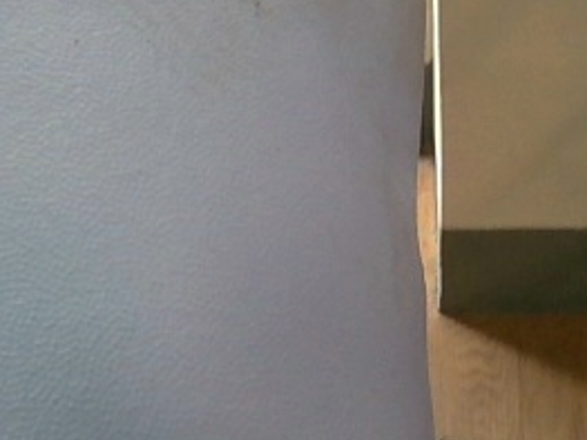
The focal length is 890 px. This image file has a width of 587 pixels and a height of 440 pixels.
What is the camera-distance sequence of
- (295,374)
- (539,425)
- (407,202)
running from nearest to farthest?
(295,374) < (407,202) < (539,425)

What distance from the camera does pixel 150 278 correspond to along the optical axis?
0.070 meters

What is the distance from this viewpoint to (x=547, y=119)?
0.601 metres

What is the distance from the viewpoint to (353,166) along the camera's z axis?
8.3cm

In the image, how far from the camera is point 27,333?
0.066m

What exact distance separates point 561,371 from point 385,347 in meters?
0.647

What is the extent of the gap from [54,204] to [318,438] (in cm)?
2.8

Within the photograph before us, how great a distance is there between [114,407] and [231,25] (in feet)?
0.118

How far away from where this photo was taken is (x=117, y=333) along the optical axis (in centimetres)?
6.7

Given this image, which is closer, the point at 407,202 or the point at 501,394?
the point at 407,202

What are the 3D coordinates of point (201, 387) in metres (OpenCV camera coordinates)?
(-0.007, 0.013, 0.067)

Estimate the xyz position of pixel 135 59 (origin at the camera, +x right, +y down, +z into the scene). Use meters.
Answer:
(-0.013, -0.014, 0.077)

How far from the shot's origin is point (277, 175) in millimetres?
77

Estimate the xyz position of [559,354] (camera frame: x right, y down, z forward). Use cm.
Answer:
(21.1, 10.6, 69.6)

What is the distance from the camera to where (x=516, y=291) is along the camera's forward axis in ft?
2.372

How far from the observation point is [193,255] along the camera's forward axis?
0.233 ft

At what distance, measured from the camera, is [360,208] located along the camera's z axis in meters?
0.082

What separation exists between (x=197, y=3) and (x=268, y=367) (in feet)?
0.109

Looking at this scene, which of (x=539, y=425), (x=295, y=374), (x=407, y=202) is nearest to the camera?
(x=295, y=374)

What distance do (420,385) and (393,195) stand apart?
0.062ft

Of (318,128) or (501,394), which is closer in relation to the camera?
(318,128)
